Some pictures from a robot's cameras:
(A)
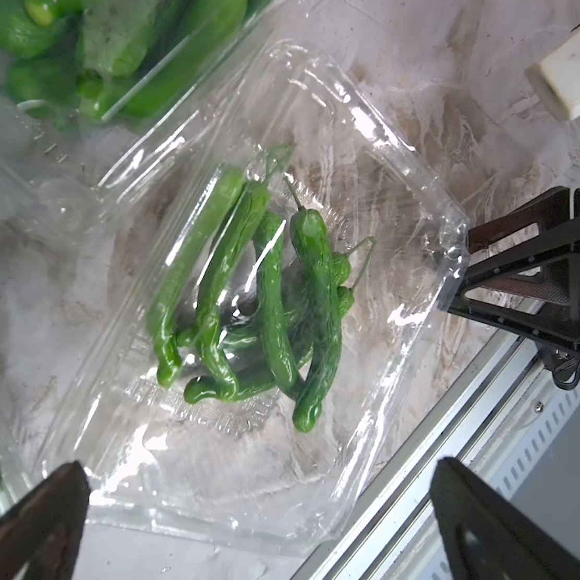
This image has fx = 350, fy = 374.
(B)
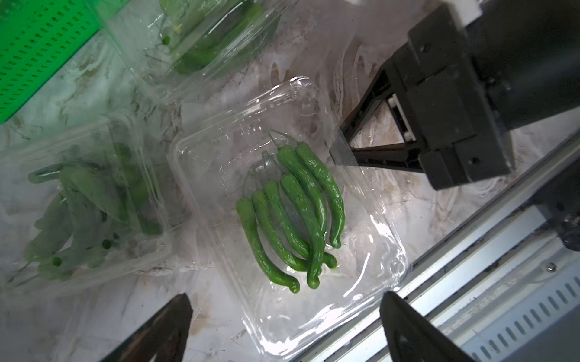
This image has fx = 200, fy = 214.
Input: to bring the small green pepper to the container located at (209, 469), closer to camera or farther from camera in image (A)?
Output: farther
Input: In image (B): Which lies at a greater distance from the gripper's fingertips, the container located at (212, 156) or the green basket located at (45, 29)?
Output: green basket
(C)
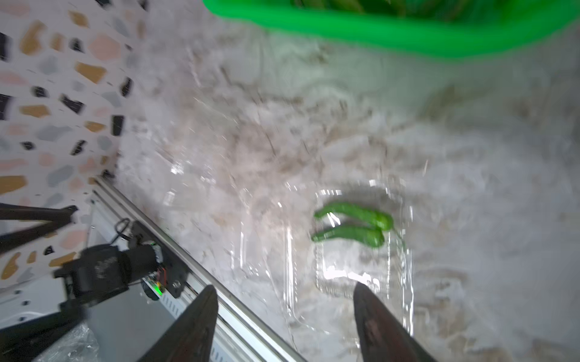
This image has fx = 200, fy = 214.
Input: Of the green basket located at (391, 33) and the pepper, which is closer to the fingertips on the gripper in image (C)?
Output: pepper
